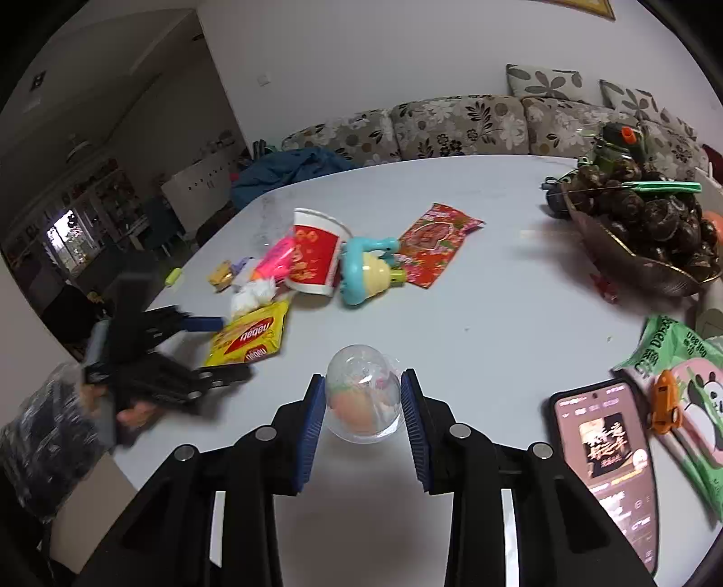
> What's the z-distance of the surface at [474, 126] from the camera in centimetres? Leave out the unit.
117.6
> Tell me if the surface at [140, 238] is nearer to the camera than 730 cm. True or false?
true
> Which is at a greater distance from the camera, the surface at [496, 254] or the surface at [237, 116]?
surface at [237, 116]
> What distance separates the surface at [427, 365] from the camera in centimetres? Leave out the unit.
20.8
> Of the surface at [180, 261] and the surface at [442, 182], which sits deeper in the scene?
surface at [180, 261]
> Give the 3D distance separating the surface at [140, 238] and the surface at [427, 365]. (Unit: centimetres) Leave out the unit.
450.3
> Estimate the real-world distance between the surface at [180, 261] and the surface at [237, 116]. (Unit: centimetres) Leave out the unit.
200.3
